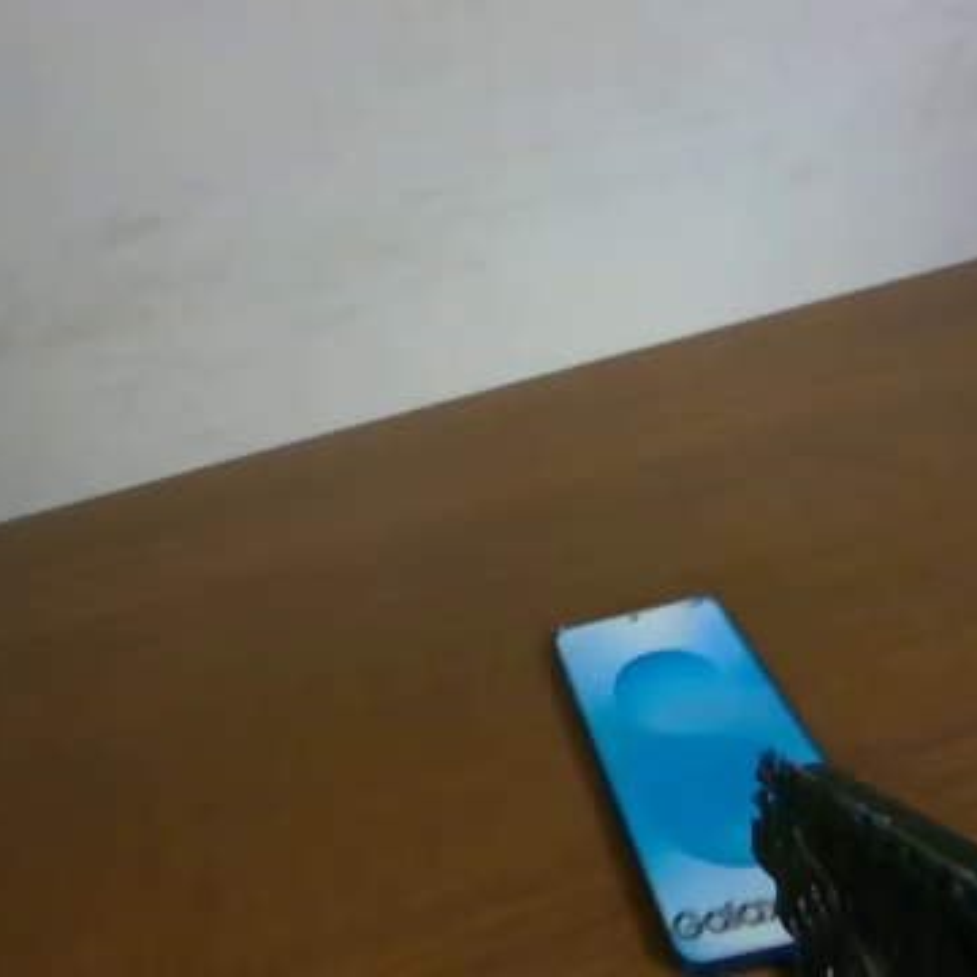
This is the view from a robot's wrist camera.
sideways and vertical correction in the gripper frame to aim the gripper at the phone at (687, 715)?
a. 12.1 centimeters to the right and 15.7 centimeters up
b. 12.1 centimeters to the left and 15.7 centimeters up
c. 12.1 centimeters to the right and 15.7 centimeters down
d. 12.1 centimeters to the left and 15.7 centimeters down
c
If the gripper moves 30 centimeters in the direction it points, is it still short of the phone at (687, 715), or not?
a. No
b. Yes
a
